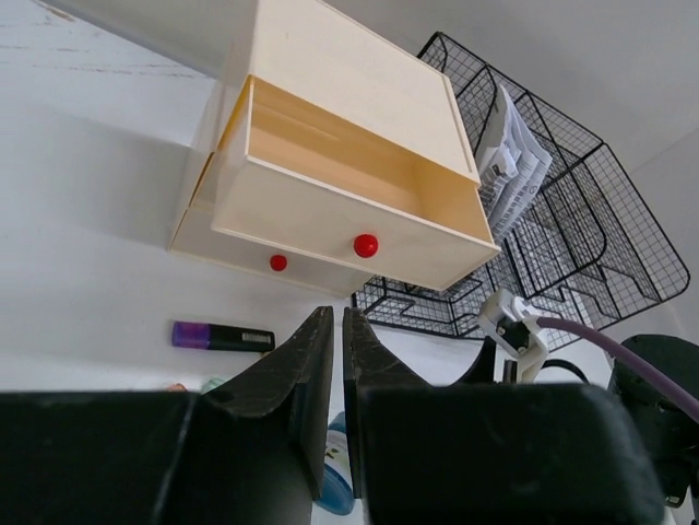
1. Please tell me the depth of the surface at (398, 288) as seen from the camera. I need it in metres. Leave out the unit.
0.62
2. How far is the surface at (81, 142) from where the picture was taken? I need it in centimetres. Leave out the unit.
46
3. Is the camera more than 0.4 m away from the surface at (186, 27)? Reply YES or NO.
YES.
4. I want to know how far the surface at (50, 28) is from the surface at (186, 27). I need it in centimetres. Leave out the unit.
16
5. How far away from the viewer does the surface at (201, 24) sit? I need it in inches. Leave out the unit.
24
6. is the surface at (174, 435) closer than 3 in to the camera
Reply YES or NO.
YES.
